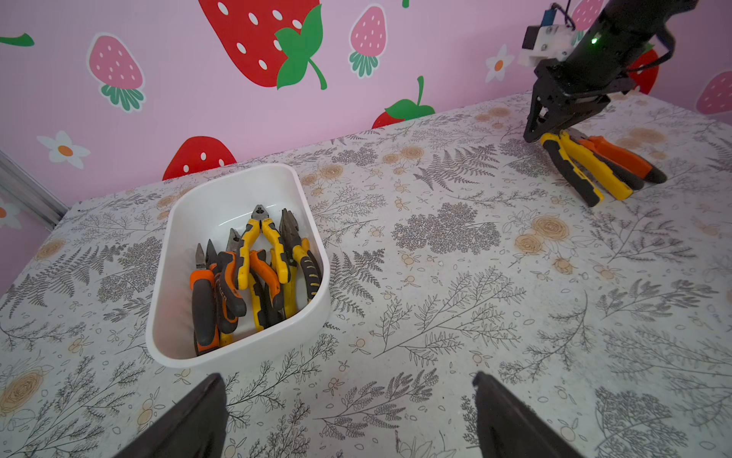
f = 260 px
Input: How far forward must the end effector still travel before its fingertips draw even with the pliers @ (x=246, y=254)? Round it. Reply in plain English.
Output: The forward distance from the fingertips along the tool axis to the pliers @ (x=246, y=254) is 17 cm.
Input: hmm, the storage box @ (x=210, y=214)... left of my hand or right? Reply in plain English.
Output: The storage box @ (x=210, y=214) is positioned to the gripper's left.
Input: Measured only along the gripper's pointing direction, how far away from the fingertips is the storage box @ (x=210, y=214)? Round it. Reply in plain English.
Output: Along the tool axis, the storage box @ (x=210, y=214) sits beyond the tool tip by 27 cm.
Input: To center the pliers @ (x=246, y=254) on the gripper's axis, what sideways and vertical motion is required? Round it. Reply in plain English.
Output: To center the pliers @ (x=246, y=254) on the tool axis, the gripper moves 11 cm left and 5 cm down.
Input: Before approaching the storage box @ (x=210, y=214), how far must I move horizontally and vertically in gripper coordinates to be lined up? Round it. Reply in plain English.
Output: The in-plane displacement from the gripper axis to the storage box @ (x=210, y=214) amounts to 20 cm left and 4 cm down.
